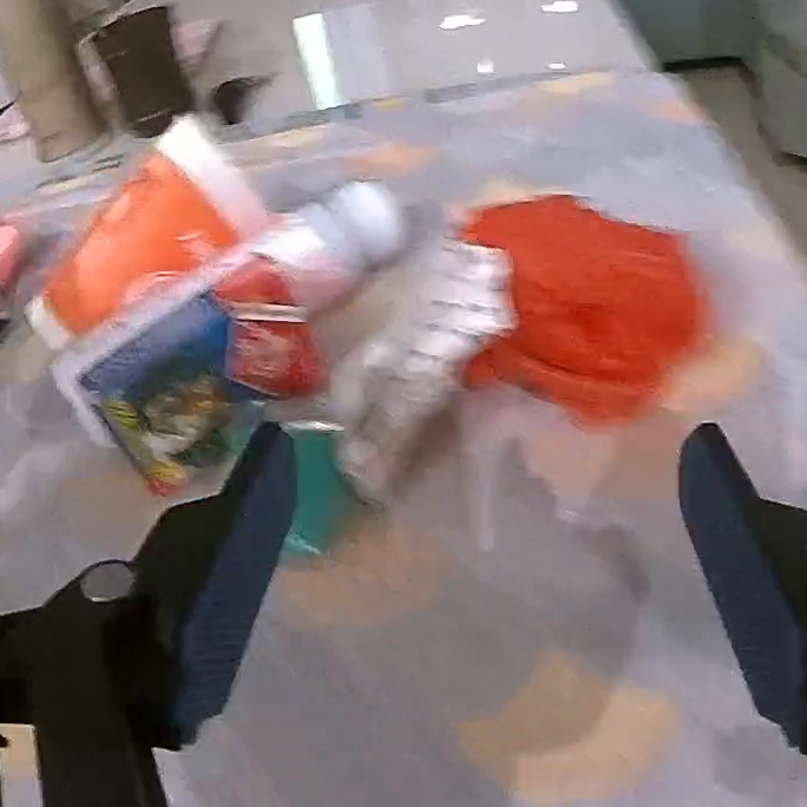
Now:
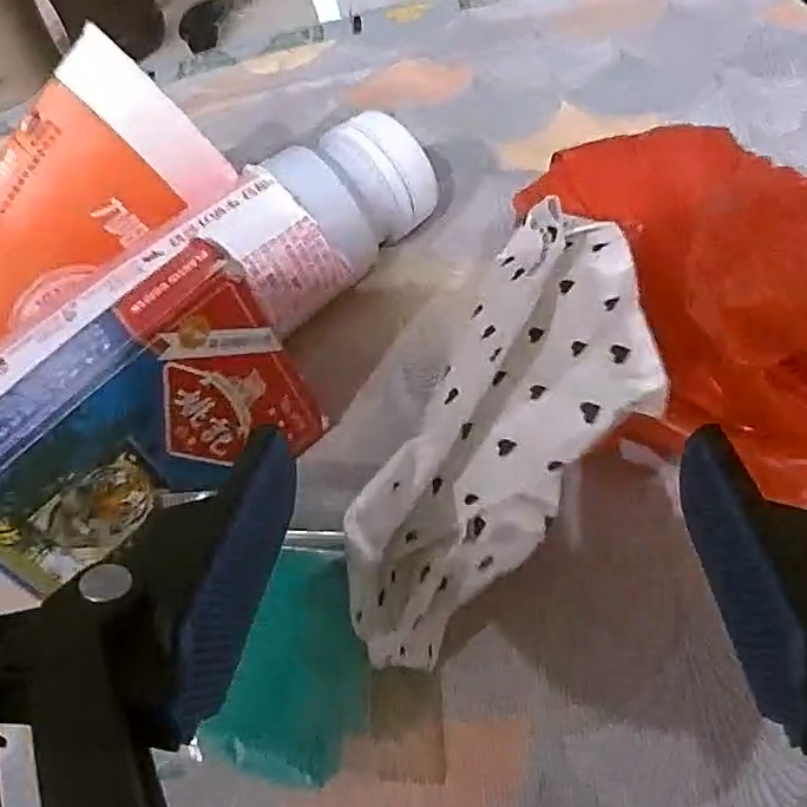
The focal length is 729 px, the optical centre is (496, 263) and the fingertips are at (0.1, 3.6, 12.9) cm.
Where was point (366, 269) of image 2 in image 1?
[358, 283]
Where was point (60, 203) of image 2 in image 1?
[158, 228]
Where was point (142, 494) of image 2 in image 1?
[213, 404]
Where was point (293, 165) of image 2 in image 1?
[310, 215]
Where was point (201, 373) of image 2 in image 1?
[257, 330]
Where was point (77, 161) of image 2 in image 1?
[169, 201]
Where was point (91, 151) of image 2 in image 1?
[179, 196]
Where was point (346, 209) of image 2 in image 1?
[346, 245]
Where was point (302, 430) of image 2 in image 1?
[315, 378]
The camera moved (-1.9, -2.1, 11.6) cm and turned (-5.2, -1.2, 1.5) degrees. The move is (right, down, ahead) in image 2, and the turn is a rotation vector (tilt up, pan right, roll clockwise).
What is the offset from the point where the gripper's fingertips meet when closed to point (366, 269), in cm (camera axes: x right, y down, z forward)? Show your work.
Same point in image 1: (358, 283)
Lens distortion: small
Without the rotation = (358, 283) rotated by (5.2, 1.2, -1.5) degrees = (373, 220)
Disparity in y = 220 - 269 = -49 px
Pixels from centre = 220 - 263 = -43 px
Depth = (focal length * move down - pixels from centre * move ahead) / disparity = (729 * (-2.1) - (-43) * 11.6) / (-49) = (-1530.9 - (-498.8)) / (-49) = -1032.1 / (-49) = 21.1 cm
Right of the camera = (x - centre x) * depth / focal length = (366 - 496) * 21.1 / 729 = -3.8 cm
Down from the camera = (y - centre y) * depth / focal length = (269 - 263) * 21.1 / 729 = 0.2 cm
Offset = (right, down, depth) - fingertips = (-3.8, 0.2, 21.1) - (0.1, 3.6, 12.9) = (-3.9, -3.4, 8.2) cm
Is that point where the fingertips would close? no
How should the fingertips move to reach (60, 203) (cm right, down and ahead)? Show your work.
Same point in image 1: (158, 228)
Lens distortion: too large to triangulate
Estimated depth ≈ 18.5 cm
Right of the camera ≈ -12.7 cm
Down from the camera ≈ -1.7 cm
Offset = (right, down, depth) - fingertips = (-12.7, -1.7, 18.5) - (0.1, 3.6, 12.9) = (-12.8, -5.3, 5.6) cm
Is that point where the fingertips would close? no
